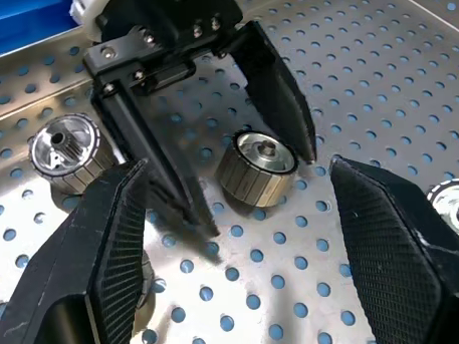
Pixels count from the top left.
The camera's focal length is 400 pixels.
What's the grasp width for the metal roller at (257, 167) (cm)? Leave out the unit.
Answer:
3.3
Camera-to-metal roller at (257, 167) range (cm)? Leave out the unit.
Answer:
17.5
